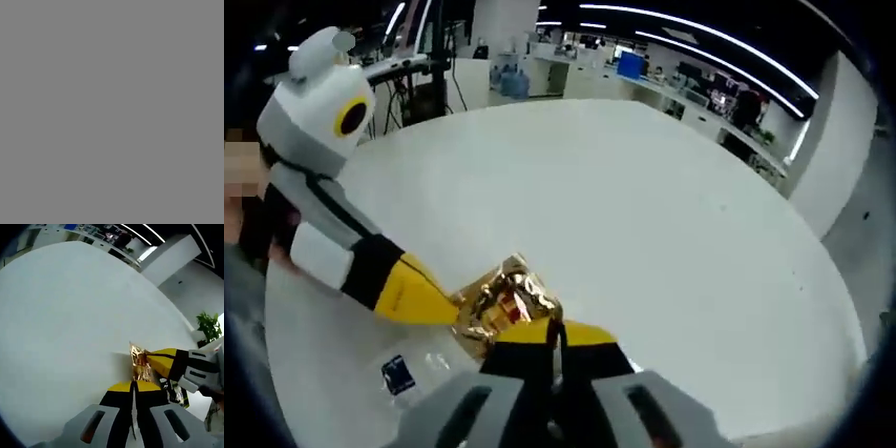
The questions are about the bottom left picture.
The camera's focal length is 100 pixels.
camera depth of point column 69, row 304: 15 cm
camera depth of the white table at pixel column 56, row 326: 12 cm
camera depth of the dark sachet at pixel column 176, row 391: 16 cm
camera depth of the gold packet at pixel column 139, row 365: 14 cm
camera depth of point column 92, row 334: 14 cm
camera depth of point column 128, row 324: 21 cm
